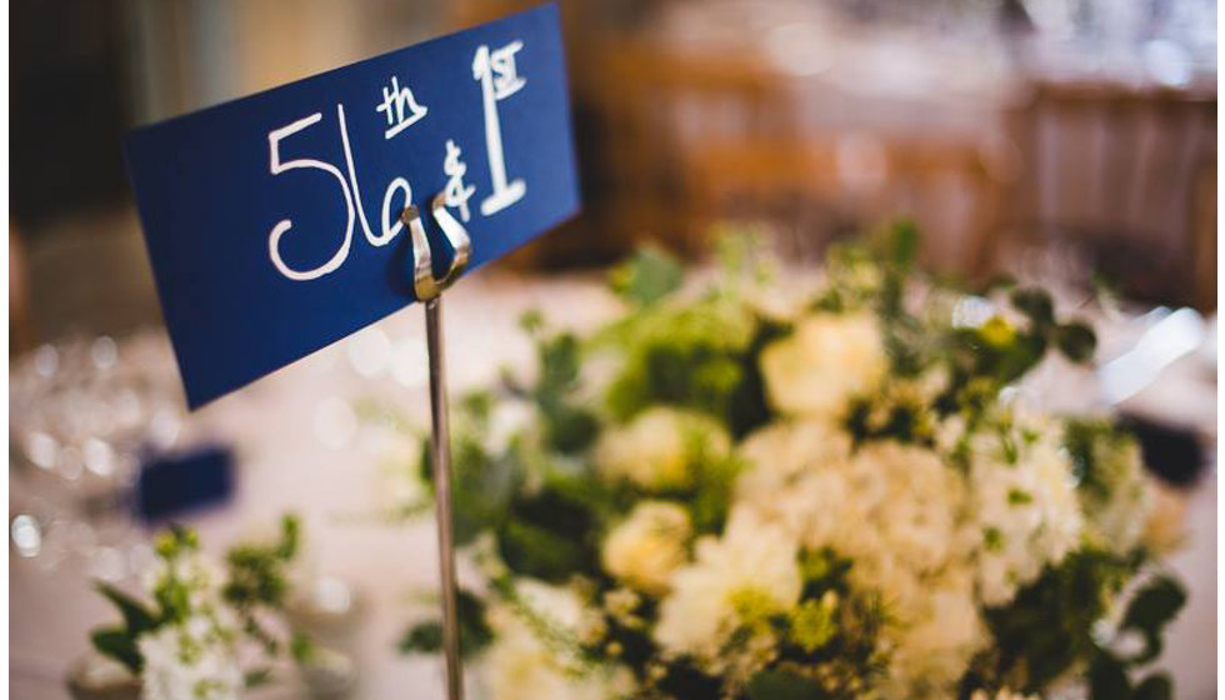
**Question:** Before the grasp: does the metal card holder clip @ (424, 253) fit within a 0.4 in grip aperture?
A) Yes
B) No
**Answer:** B

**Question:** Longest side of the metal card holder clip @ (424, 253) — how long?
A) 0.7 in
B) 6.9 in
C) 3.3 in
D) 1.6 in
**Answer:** D

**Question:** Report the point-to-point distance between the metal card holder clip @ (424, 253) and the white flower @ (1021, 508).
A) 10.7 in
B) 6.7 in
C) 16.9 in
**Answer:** A

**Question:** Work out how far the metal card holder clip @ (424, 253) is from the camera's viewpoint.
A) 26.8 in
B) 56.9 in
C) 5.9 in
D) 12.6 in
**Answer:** A

